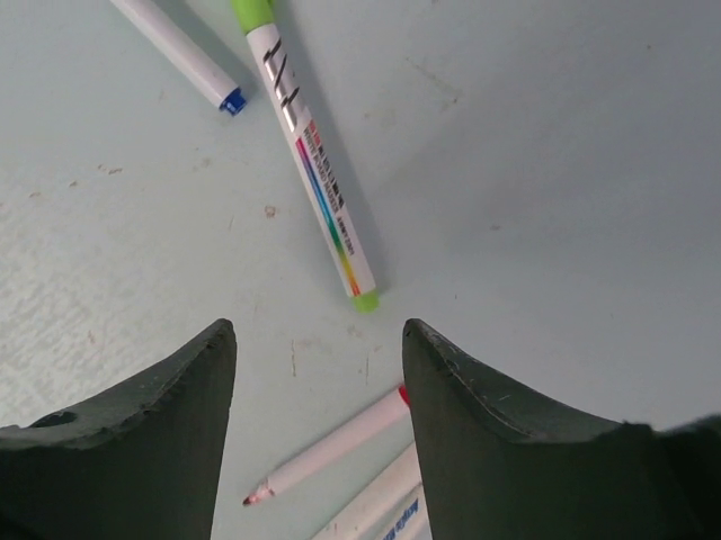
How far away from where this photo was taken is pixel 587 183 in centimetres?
17.3

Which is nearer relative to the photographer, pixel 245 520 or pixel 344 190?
pixel 344 190

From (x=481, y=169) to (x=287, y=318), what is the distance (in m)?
0.088

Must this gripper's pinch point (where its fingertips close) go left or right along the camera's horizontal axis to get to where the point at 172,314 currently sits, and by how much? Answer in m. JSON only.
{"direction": "left", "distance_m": 0.058}

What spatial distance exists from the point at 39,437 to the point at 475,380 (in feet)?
0.238

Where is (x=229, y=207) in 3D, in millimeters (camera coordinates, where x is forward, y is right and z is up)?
(169, -47, 22)

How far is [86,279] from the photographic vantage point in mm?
174

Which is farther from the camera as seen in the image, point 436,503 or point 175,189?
point 175,189

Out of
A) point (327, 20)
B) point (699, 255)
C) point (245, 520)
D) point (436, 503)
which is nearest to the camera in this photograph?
point (436, 503)

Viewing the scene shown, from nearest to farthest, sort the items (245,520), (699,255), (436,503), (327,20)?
(436,503) < (327,20) < (699,255) < (245,520)

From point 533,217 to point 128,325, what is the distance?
15.5cm

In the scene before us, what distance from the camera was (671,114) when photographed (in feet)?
0.550

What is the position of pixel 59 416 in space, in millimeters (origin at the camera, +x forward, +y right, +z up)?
(75, -50, -24)

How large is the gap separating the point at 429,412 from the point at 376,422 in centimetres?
8.3

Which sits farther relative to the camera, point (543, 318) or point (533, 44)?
point (543, 318)

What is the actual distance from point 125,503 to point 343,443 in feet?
0.437

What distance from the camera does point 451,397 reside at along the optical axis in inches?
3.63

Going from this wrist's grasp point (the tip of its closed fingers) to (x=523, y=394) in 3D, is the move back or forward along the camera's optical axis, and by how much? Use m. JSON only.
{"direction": "back", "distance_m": 0.060}

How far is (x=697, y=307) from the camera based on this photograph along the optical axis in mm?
187

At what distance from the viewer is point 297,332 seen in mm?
183

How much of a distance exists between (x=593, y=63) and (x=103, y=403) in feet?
0.559

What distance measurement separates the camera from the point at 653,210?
0.579 ft

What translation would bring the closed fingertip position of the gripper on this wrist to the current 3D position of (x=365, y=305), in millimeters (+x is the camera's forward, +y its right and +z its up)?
(24, 15, 6)

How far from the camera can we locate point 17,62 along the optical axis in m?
0.153

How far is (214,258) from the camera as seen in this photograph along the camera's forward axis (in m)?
0.174

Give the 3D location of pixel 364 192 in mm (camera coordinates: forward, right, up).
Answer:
(170, 1, 27)

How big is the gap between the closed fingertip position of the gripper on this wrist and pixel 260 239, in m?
0.044
